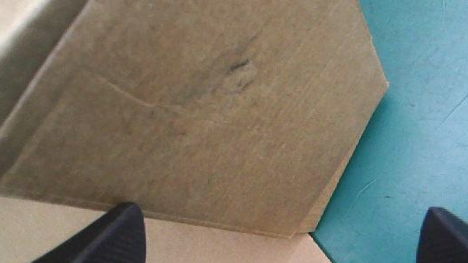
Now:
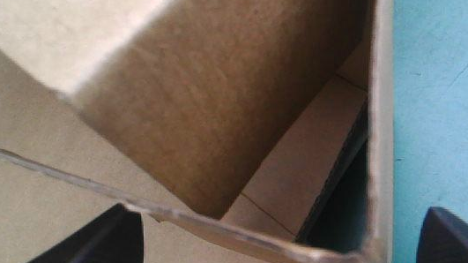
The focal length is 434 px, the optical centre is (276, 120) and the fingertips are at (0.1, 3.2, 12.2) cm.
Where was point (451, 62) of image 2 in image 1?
[448, 93]
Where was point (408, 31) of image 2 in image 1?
[404, 56]
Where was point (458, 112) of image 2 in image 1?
[452, 149]
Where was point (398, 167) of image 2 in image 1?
[388, 204]
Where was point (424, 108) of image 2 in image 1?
[416, 142]
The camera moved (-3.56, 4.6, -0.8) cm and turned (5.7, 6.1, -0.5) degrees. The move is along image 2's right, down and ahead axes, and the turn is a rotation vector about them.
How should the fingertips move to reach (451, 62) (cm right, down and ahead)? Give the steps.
Same point in image 1: (448, 93)
Lens distortion: small
Without the rotation = (448, 93) rotated by (-5.7, -6.1, 0.5) degrees = (396, 138)
Parallax in y = 138 - 62 = 76 px
Pixels from centre = 138 - 120 = 18 px
Depth = (focal length * move down - pixels from centre * move ahead) / parallax = (434 * 4.6 - 18 * (-0.8)) / 76 = (1996.4 - (-14.4)) / 76 = 2010.8 / 76 = 26.5 cm
Right of the camera = (x - centre x) * depth / focal length = (451 - 276) * 26.5 / 434 = 10.7 cm
Down from the camera = (y - centre y) * depth / focal length = (62 - 120) * 26.5 / 434 = -3.5 cm
From the fingertips = (right, down, depth) - fingertips = (10.7, -3.5, 26.5) - (0.1, 3.2, 12.2) = (10.6, -6.7, 14.3) cm
If I closed now, would that point be between the fingertips? no
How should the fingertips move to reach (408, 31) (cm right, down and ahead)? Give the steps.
Same point in image 1: (404, 56)
Lens distortion: small
Without the rotation = (404, 56) rotated by (-5.7, -6.1, 0.5) degrees = (354, 102)
Parallax in y = 102 - 31 = 71 px
Pixels from centre = 102 - 120 = -18 px
Depth = (focal length * move down - pixels from centre * move ahead) / parallax = (434 * 4.6 - (-18) * (-0.8)) / 71 = (1996.4 - 14.4) / 71 = 1982 / 71 = 27.9 cm
Right of the camera = (x - centre x) * depth / focal length = (408 - 276) * 27.9 / 434 = 8.5 cm
Down from the camera = (y - centre y) * depth / focal length = (31 - 120) * 27.9 / 434 = -5.7 cm
From the fingertips = (right, down, depth) - fingertips = (8.5, -5.7, 27.9) - (0.1, 3.2, 12.2) = (8.4, -8.9, 15.7) cm
If I closed now, would that point be between the fingertips? no
